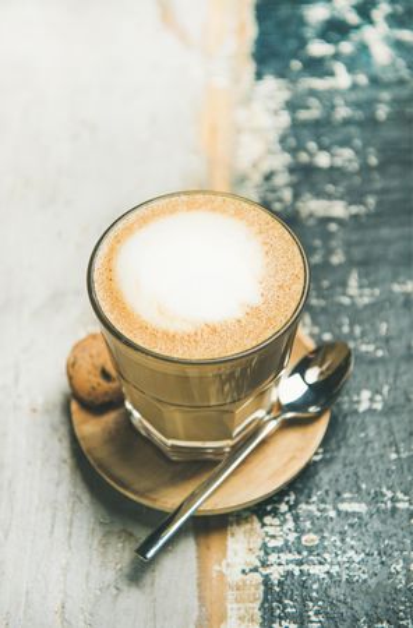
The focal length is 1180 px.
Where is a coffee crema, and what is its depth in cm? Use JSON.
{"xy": [198, 277], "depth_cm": 48.0}
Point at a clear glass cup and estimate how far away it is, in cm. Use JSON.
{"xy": [197, 387], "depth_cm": 47.0}
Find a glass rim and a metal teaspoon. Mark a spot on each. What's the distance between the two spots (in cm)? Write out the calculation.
Glass rim: at (173, 357), depth ≈ 45.3 cm
Metal teaspoon: at (292, 404), depth ≈ 51.8 cm
Offset in the image plane ≈ 5.5 cm
Depth offset = 51.8 - 45.3 = 6.5 cm
Distance = √(offset in the image plane² + depth offset²) = √(5.5² + 6.5²) = 8.5 cm
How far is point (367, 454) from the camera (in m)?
0.518
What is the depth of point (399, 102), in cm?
68.1
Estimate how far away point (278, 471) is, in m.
0.497
